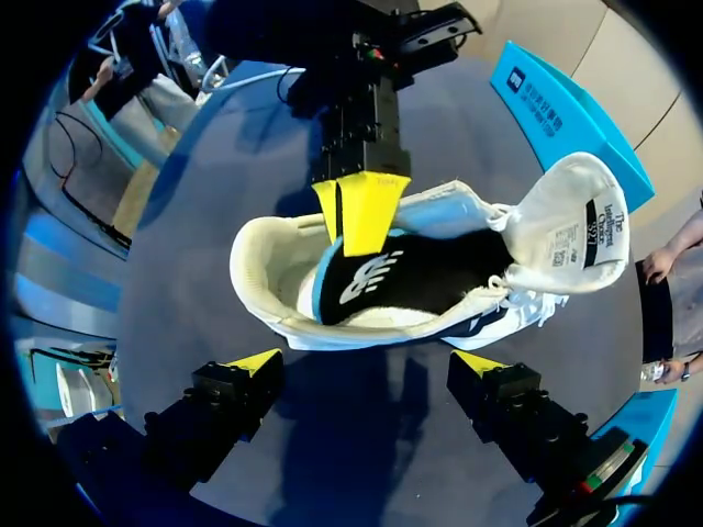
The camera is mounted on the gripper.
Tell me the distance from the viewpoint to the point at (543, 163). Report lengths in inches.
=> Around 10.8 in.
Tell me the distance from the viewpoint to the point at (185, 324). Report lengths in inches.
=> Around 7.2 in.
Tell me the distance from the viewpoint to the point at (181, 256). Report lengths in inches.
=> Around 8.0 in.
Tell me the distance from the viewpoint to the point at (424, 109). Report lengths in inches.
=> Around 11.6 in.
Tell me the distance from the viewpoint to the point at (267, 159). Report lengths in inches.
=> Around 9.7 in.
